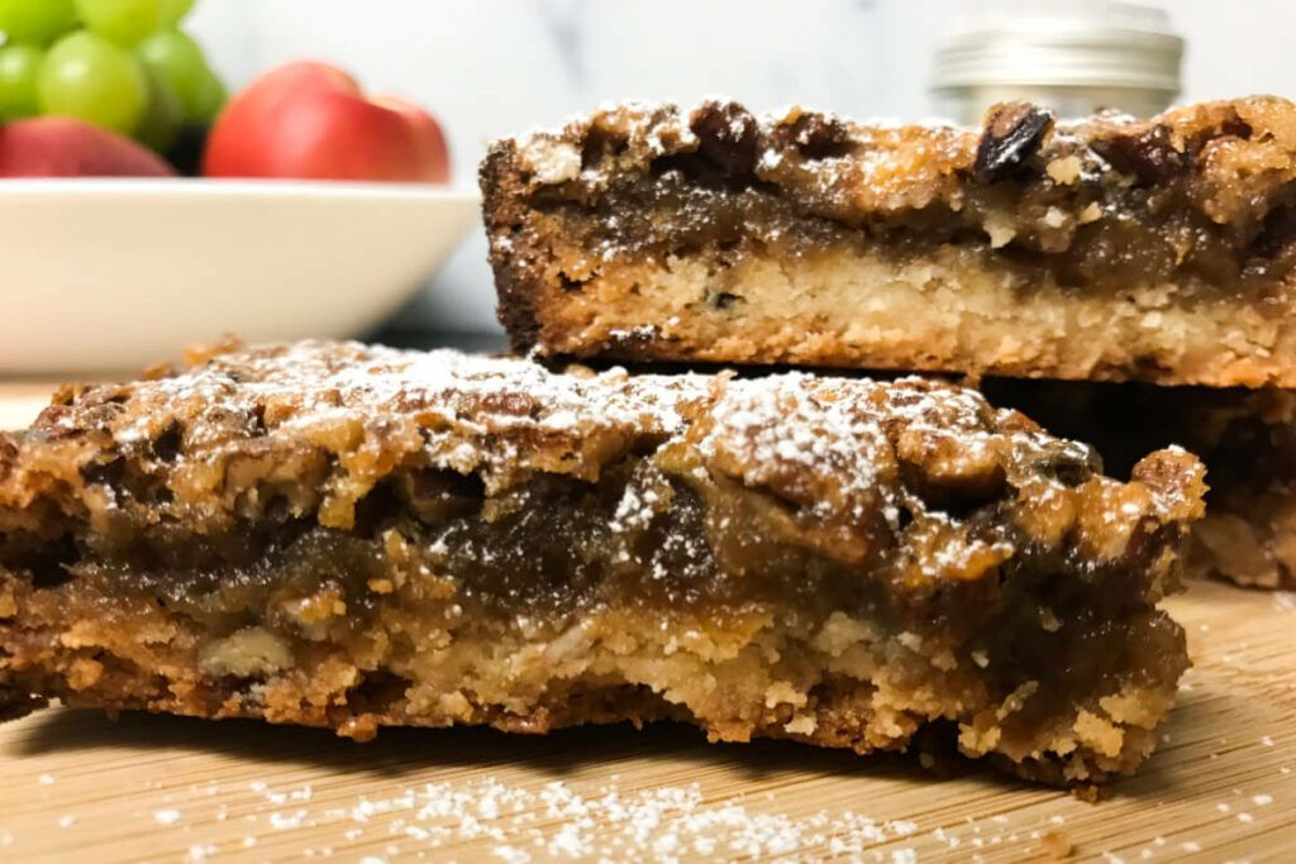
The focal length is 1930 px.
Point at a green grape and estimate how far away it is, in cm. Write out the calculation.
Position in the image: (94, 84)
Edge pixels: (46, 61), (147, 108)
Size in pixels = √((147 − 46)² + (108 − 61)²) = 111 px
Physical size ≈ 3.0 cm
Distance from the camera = focal length × physical size ÷ size in pixels = 1930 × 3.0 ÷ 111 = 52.2 cm
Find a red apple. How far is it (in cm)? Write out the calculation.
Position in the image: (323, 132)
Edge pixels: (217, 122), (444, 143)
Size in pixels = √((444 − 217)² + (143 − 122)²) = 228 px
Physical size ≈ 6.2 cm
Distance from the camera = focal length × physical size ÷ size in pixels = 1930 × 6.2 ÷ 228 = 52.5 cm
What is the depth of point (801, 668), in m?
0.32
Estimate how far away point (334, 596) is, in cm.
31.9
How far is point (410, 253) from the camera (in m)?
0.51
